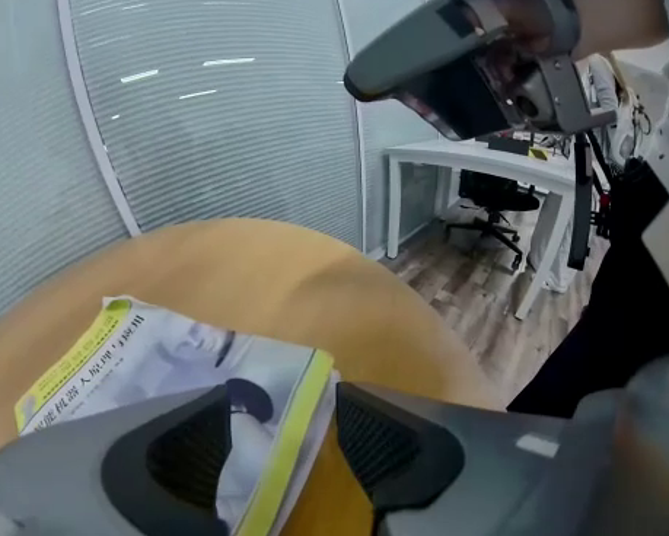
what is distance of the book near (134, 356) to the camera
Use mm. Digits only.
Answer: 130
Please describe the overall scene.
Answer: A round, wood-coloured table stands in the foreground, bearing a pale printed item with yellow bands, and dark gripper jaws extend over it. Behind the table is a partition with horizontal stripes, and to the right are a white desk and a black wheeled chair on a wood-patterned floor. Another grey and black device is visible at the upper right, close to a person's arm.
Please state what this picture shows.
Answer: The picture shows a gripper's jaws above a printed item with yellow edges on a round wooden table, with a white desk and a black office chair in the background.
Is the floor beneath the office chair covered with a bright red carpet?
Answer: No, the floor has a wood-plank appearance.
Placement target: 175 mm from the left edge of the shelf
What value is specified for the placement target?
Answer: The specified value is 175 mm.
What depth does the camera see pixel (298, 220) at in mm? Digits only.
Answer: 1018
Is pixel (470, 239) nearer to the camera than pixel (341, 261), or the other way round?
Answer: pixel (341, 261)
